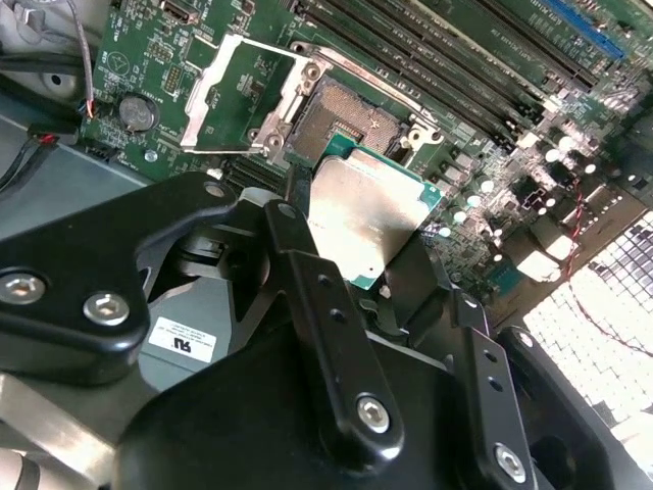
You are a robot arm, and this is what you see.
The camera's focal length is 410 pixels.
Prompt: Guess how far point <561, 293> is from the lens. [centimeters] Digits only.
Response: 25.5

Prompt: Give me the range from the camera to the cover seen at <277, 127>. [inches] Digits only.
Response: 9.3

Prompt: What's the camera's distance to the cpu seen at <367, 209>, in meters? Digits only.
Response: 0.145

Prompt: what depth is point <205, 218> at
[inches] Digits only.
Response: 3.7

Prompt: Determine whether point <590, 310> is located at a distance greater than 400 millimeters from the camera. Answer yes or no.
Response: No

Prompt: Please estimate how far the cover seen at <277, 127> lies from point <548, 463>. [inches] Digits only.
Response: 8.0

